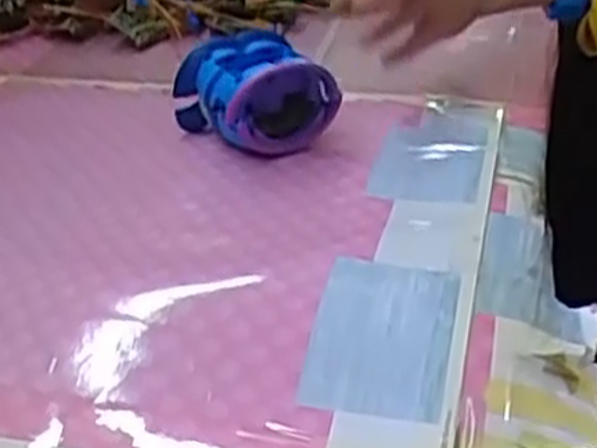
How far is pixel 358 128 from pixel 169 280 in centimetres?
22.5

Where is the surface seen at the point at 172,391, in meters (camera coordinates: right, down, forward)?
(-0.062, 0.082, 0.487)

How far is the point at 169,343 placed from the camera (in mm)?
502

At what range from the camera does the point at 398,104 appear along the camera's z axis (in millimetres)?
736

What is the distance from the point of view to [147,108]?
746mm

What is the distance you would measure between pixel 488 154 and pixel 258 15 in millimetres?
313

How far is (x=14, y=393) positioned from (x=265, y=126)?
0.862ft

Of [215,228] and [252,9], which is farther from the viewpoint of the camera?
[252,9]

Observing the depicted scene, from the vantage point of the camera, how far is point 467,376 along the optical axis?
48.6 centimetres

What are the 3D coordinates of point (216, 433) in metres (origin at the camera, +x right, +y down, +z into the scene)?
(-0.039, 0.099, 0.472)

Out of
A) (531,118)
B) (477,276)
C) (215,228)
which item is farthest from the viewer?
(531,118)

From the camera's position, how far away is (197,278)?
1.781 ft

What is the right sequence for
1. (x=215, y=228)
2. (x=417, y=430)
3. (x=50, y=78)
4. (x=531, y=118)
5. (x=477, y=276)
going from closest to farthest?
(x=417, y=430) < (x=477, y=276) < (x=215, y=228) < (x=531, y=118) < (x=50, y=78)

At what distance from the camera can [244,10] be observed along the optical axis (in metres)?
0.898

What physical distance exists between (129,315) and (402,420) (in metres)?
0.151

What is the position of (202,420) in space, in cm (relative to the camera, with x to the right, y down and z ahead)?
(-4.6, 9.4, 47.7)

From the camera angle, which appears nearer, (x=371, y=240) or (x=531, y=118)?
(x=371, y=240)

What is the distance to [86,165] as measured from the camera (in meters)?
0.674

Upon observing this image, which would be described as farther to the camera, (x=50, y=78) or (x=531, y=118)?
(x=50, y=78)

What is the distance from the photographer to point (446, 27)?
0.811 m

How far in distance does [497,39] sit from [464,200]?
263 millimetres

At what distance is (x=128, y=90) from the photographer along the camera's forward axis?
78.3cm

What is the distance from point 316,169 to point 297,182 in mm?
20
